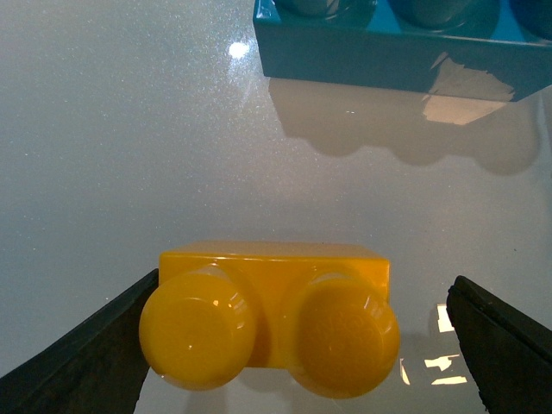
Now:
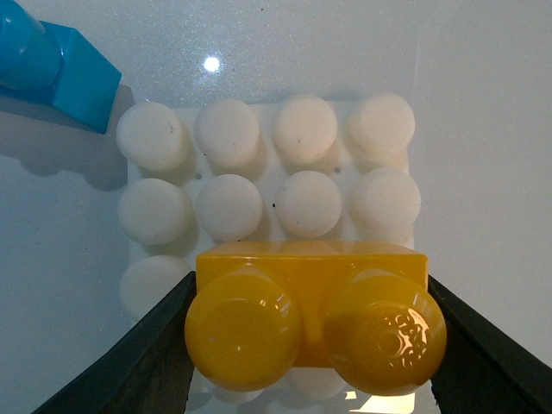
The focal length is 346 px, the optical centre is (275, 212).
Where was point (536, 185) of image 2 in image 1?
out of view
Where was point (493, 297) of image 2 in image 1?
out of view
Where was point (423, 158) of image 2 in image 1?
out of view
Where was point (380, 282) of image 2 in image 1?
moved
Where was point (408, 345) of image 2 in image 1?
moved
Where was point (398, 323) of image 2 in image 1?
moved
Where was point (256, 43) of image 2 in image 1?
out of view
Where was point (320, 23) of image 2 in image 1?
out of view
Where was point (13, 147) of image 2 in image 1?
[385, 133]
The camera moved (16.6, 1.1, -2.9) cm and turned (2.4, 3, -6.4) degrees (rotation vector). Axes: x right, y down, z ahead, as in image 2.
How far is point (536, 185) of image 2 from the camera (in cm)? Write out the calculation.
In image 1: out of view, so can't triangulate
Estimated depth ≈ 16.4 cm
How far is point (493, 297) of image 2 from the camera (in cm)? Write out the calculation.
In image 1: out of view, so can't triangulate
Estimated depth ≈ 16.1 cm
